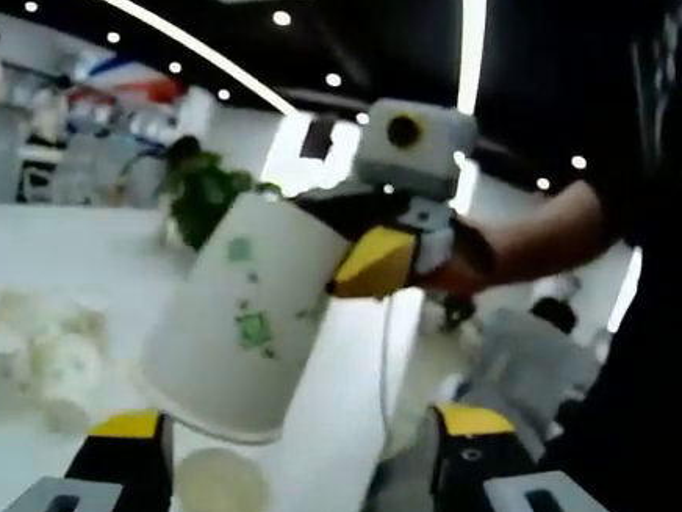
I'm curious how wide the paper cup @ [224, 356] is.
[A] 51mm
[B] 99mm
A
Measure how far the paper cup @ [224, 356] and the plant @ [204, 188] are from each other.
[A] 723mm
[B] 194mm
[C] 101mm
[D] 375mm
A
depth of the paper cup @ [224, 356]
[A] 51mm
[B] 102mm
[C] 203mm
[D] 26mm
B
